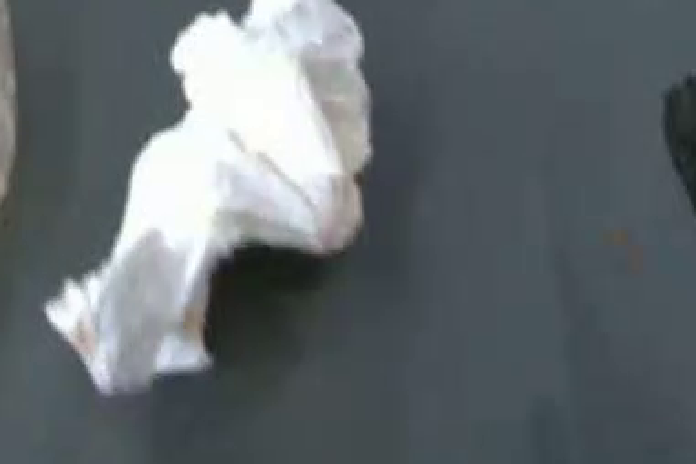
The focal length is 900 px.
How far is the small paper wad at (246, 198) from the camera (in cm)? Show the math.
True size ≈ 3.7 cm
Edge pixels: (143, 148), (345, 247)
Size in the image = √((345 − 143)² + (247 − 148)²) = 225 px
Distance from the camera = focal length × true size ÷ size in the image = 900 × 3.7 ÷ 225 = 14.8 cm
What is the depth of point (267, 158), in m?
0.149
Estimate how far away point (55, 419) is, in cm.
15.7
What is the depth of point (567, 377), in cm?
15.0
